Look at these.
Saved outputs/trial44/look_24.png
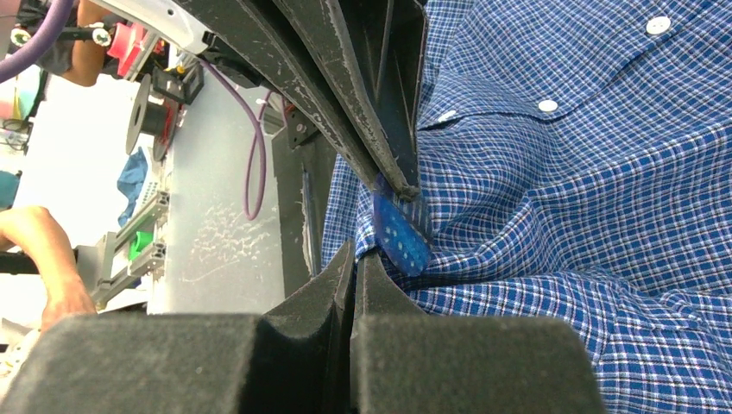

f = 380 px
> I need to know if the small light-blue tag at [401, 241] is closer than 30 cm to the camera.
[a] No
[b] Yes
b
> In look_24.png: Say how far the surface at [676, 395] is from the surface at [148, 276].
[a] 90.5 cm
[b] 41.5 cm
a
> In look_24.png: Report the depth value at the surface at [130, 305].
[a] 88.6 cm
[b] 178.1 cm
a
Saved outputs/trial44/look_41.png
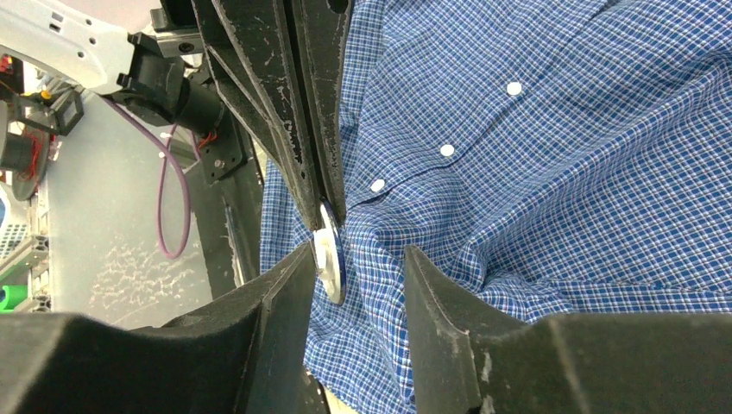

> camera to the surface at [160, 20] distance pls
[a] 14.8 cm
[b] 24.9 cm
a
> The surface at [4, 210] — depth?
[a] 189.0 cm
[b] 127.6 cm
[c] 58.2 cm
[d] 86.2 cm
d
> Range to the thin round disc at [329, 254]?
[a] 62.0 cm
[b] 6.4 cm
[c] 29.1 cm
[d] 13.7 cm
d
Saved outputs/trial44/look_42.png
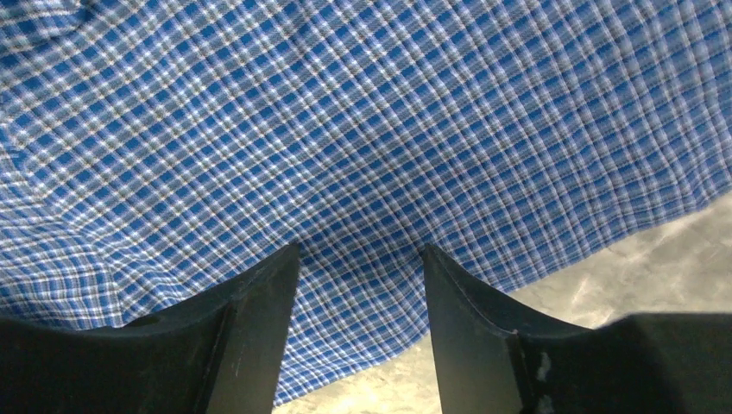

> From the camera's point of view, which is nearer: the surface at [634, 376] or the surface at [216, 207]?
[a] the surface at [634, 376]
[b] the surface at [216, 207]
a
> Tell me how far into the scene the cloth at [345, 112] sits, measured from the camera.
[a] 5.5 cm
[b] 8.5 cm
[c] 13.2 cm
c
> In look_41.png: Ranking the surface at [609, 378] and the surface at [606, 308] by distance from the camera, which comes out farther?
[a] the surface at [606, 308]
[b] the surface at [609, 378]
a
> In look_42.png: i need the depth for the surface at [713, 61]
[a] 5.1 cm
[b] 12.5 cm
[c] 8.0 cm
b
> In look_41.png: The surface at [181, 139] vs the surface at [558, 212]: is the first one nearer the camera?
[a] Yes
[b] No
b
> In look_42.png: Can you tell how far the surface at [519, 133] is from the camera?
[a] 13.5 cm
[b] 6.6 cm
a
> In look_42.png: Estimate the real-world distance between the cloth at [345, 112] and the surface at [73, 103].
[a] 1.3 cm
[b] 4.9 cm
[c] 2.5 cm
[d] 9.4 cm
d
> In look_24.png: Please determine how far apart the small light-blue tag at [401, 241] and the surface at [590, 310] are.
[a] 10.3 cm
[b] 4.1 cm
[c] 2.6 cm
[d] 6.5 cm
a
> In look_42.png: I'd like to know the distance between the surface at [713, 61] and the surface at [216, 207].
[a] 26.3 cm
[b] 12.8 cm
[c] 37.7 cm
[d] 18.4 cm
d
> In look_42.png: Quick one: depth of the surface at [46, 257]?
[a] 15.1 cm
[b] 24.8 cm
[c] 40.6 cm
a
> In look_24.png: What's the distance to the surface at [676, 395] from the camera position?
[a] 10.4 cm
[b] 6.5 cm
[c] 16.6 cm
c
